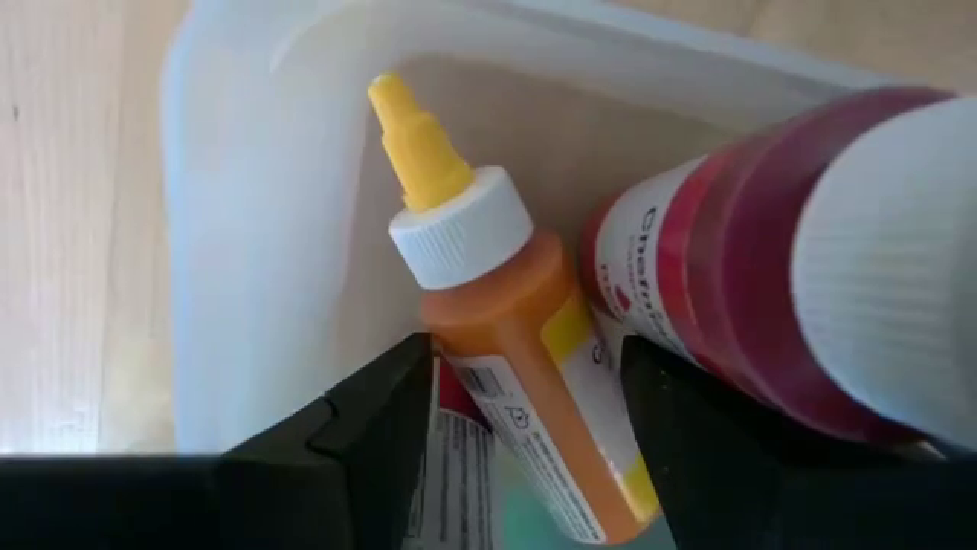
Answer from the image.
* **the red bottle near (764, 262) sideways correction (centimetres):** right 2.1
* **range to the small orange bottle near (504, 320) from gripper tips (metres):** 0.022
